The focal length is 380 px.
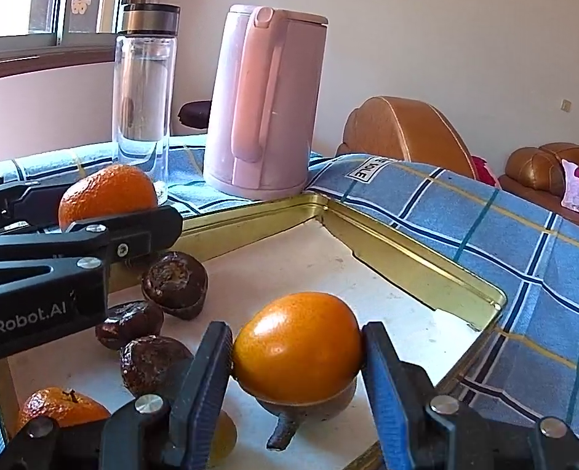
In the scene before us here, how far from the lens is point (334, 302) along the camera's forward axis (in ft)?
0.364

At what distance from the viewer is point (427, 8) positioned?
6.629ft

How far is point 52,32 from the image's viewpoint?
4.188ft

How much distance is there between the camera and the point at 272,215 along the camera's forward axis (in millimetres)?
321

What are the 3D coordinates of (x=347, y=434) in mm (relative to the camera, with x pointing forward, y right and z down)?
(173, 29, 102)

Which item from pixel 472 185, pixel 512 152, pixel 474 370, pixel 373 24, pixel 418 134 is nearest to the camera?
pixel 474 370

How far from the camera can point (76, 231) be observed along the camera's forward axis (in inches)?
4.50

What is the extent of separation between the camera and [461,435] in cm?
6.2

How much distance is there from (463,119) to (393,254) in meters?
2.431

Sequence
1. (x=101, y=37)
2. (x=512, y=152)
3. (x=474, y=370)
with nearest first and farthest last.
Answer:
(x=474, y=370)
(x=101, y=37)
(x=512, y=152)

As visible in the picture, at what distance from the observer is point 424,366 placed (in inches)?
8.84

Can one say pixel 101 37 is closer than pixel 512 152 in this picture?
Yes

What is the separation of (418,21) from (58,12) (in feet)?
6.831

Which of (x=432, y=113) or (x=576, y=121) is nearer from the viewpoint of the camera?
(x=432, y=113)

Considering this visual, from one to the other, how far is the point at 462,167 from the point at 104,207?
1252 mm

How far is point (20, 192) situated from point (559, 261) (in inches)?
17.54

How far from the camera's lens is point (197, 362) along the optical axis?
0.307ft

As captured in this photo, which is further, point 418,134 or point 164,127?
point 418,134

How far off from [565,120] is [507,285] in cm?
278.1

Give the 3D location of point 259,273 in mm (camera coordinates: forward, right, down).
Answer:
(292, -23, 30)

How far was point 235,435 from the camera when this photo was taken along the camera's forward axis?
14.9cm

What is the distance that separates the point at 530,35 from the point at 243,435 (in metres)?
2.893

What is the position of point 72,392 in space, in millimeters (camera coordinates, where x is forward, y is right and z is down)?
(121, -85, 62)
